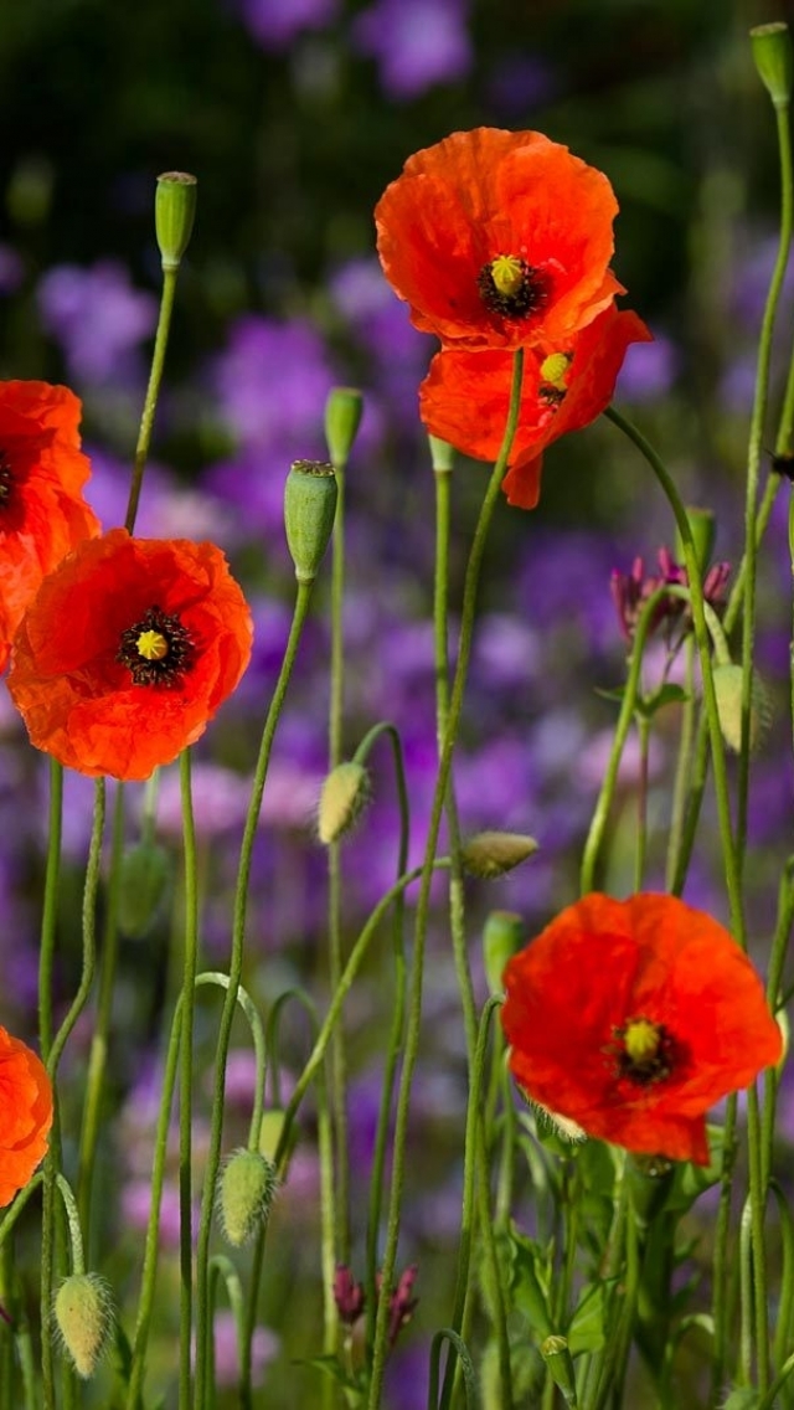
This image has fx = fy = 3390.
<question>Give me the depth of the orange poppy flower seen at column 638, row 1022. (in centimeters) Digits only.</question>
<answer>62.6</answer>
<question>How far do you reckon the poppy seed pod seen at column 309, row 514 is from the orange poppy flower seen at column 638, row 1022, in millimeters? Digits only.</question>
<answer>117</answer>
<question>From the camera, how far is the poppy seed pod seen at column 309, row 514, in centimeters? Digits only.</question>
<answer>65.5</answer>
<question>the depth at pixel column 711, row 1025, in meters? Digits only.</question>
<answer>0.615</answer>
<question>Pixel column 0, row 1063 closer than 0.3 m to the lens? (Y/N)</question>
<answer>N.</answer>
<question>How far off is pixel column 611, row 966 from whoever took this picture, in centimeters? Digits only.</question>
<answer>62.0</answer>
